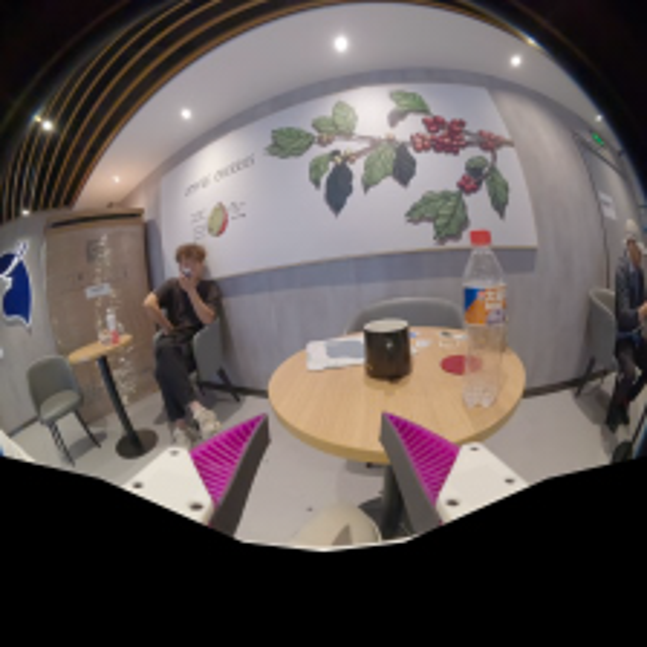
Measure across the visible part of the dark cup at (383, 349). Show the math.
Actual span ≈ 8.1 cm
Opposite edges: (365, 349), (408, 349)
Span in the image = 408 - 365 = 43 px
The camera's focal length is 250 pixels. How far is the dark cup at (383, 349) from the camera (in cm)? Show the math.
Depth = focal length × actual span / span in the image = 250 × 8.1 / 43 = 47.1 cm
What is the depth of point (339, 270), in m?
1.54
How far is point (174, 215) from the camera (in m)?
1.86
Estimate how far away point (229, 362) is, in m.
2.08
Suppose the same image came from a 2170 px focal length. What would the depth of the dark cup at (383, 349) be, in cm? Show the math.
Depth = focal length × actual span / span in the image = 2170 × 8.1 / 43 = 408.8 cm
